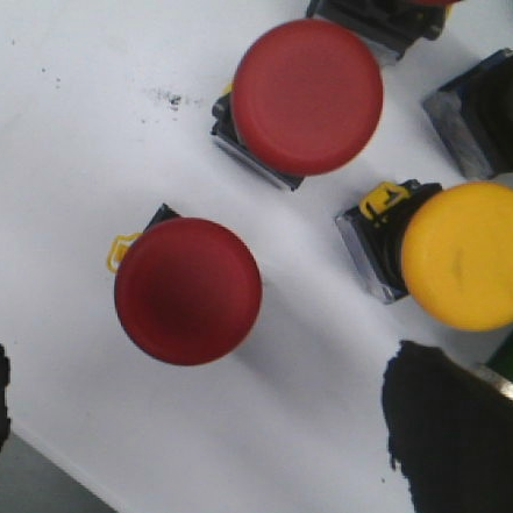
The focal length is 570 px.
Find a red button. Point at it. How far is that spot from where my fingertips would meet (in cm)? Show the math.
Where the fingertips would meet: at (199, 418), depth ≈ 11.6 cm
Red button: at (189, 291), depth ≈ 14.7 cm
Ahead = object depth − fingertip depth = 14.7 − 11.6 = 3.1 cm
Right of the fingertips ≈ -0.3 cm
Down from the fingertips ≈ -2.4 cm
Straight-line distance = √(ahead² + right² + down²) = √(3.1² + (-0.3)² + (-2.4)²) = 3.9 cm
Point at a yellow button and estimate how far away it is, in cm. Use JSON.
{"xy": [474, 254], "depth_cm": 14.7}
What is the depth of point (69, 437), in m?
0.226
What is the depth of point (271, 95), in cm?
14.3
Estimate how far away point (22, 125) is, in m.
0.217
